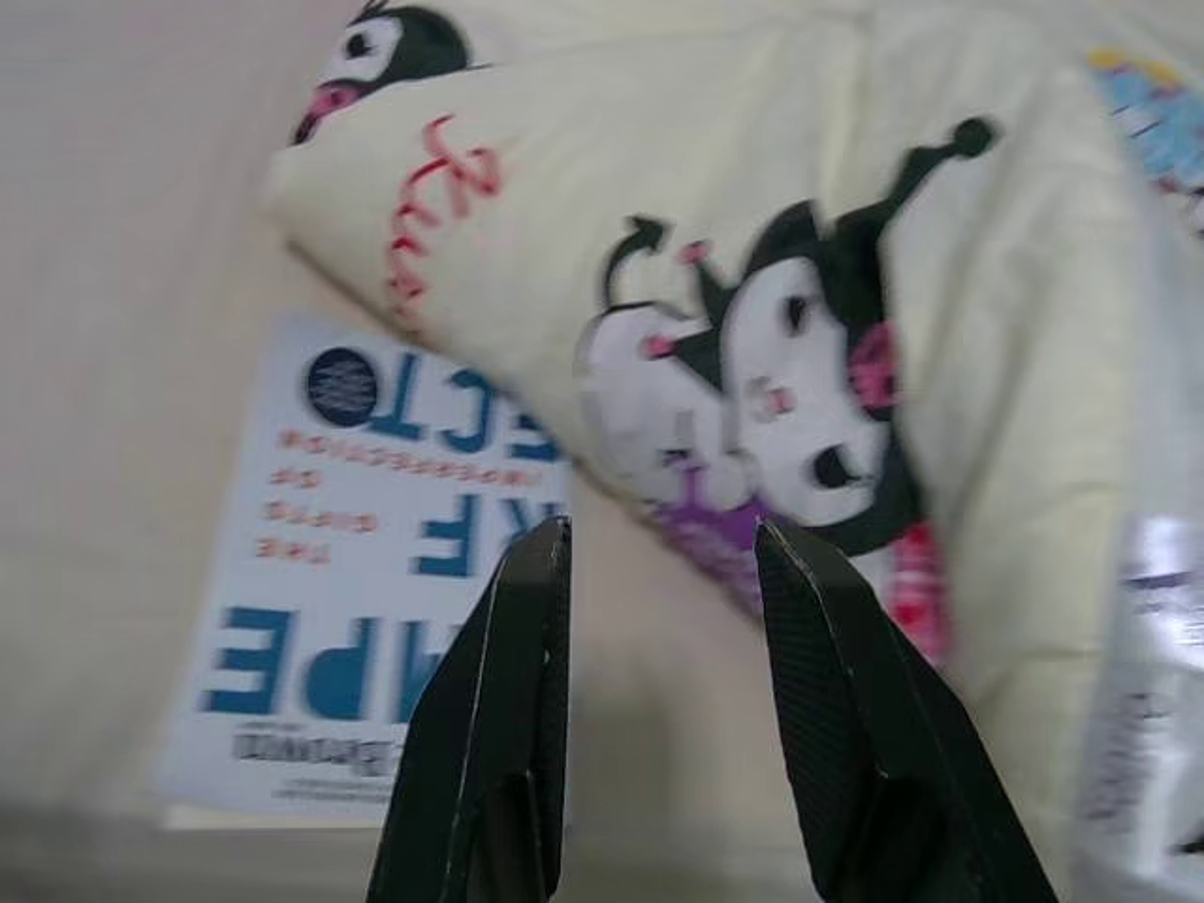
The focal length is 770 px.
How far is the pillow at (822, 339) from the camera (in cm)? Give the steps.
True span ~ 25.7 cm
Opposite edges: (662, 532), (1060, 57)
Apparent span = sqrt((1060 - 662)**2 + (532 - 57)**2) = 620 px
Distance = focal length * true span / apparent span = 770 * 25.7 / 620 = 31.9 cm
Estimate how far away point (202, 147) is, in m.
0.478
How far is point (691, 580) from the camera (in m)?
0.353
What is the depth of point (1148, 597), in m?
0.217
